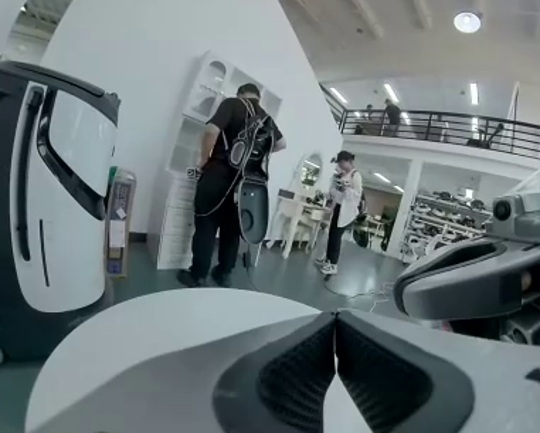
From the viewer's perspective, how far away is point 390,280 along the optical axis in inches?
113.58

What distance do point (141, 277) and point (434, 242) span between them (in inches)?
184.19

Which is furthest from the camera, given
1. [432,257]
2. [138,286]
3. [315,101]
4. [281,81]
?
[315,101]

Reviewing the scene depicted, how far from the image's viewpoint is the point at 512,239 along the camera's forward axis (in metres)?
0.096

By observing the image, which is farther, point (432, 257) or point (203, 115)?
point (203, 115)

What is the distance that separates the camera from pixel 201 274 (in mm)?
1638

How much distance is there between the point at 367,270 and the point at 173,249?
2795mm

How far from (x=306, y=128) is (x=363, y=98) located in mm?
5078

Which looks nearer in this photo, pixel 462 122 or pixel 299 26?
pixel 462 122

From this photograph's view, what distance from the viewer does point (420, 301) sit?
0.329 feet

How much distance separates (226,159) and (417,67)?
6.078m

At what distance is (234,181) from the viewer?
1.530 meters

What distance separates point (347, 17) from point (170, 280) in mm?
7255

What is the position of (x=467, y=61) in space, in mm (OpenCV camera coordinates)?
(4678, -4029, 3122)

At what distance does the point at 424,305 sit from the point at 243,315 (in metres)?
0.369

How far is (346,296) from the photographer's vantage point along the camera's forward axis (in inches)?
86.72

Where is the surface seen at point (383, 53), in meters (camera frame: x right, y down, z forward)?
(3.001, -4.825, 4.654)

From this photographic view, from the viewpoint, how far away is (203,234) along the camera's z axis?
159.9 cm

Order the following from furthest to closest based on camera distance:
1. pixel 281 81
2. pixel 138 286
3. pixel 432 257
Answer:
1. pixel 281 81
2. pixel 138 286
3. pixel 432 257

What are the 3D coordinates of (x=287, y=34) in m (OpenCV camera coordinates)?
(0.082, -2.389, 2.335)

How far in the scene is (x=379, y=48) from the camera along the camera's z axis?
4708 millimetres

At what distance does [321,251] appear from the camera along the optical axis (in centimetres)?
352.1
